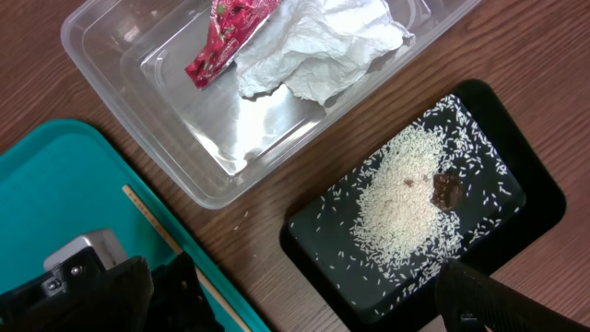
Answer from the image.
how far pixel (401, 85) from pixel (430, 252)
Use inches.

7.8

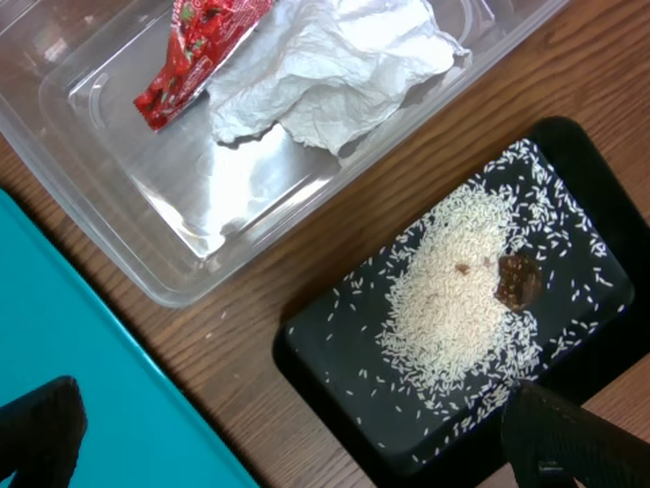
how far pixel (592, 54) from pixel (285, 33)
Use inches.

9.6

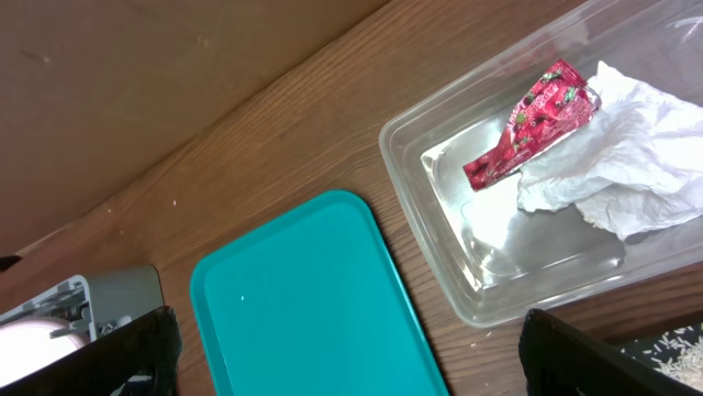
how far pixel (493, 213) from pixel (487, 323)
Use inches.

5.3

